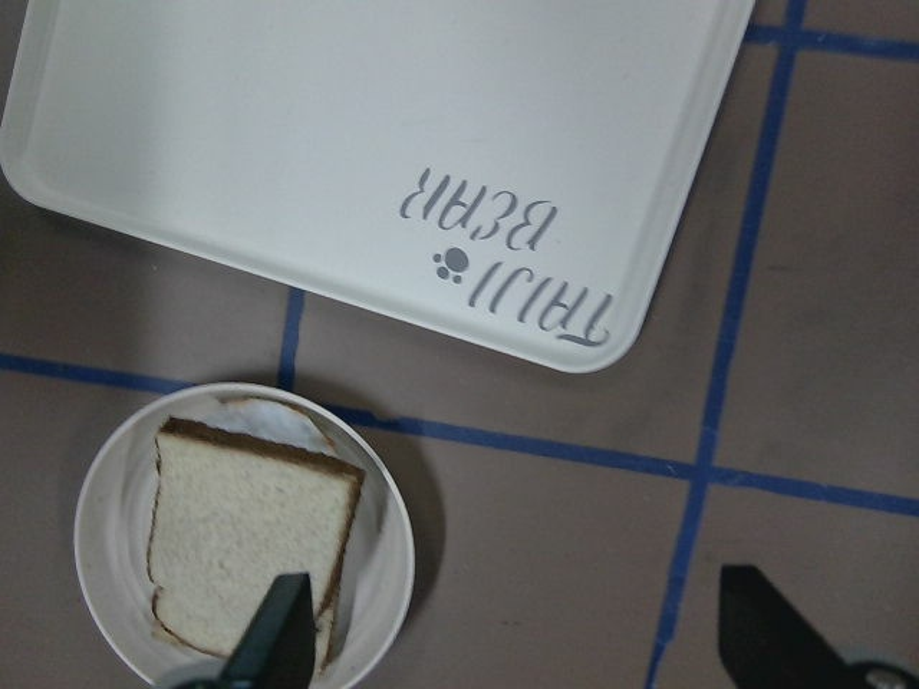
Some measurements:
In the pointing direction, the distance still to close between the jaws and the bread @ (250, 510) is 8 inches.
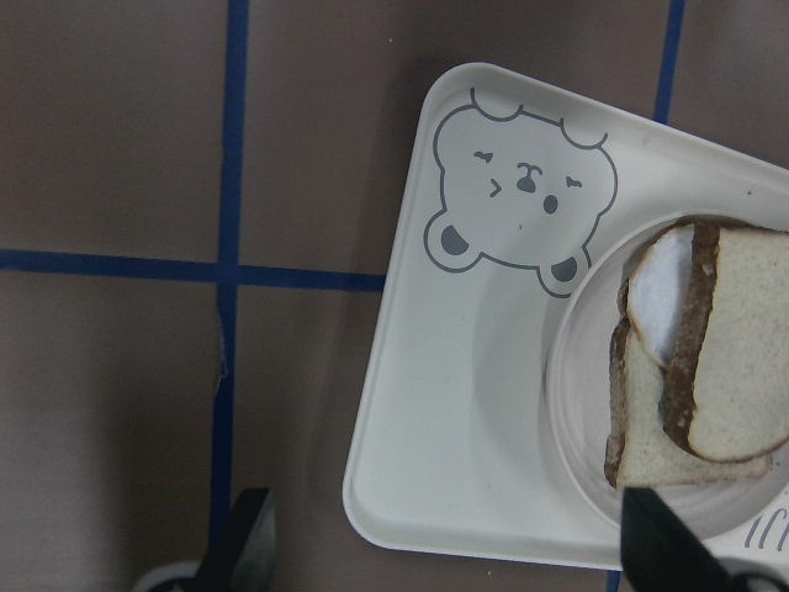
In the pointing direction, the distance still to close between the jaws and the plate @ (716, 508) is 8 inches.
